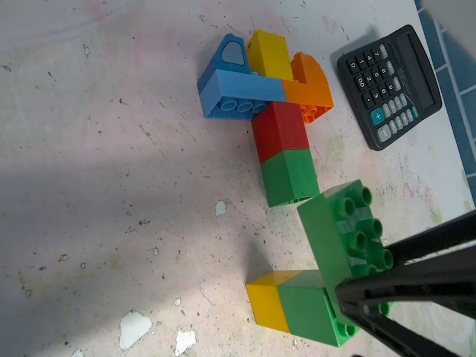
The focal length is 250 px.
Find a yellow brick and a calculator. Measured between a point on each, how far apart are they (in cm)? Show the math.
Yellow brick: pixel (268, 58), depth ≈ 21.0 cm
Calculator: pixel (387, 77), depth ≈ 32.8 cm
Difference in the image plane ≈ 17.7 cm
Depth difference = 32.8 - 21.0 = 11.8 cm
Total distance = √(difference in the image plane² + depth difference²) = √(17.7² + 11.8²) = 21.3 cm
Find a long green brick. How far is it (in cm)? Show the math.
Pixel: (289, 171)
Edges: (283, 151), (295, 202)
Size in pixels = √((295 - 283)² + (202 - 151)²) = 52 px
Actual size ≈ 4.0 cm
Distance from the camera = focal length × actual size / size in pixels = 250 × 4.0 / 52 = 19.2 cm
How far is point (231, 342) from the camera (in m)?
0.189
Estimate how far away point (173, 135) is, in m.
0.191
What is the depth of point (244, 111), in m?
0.217
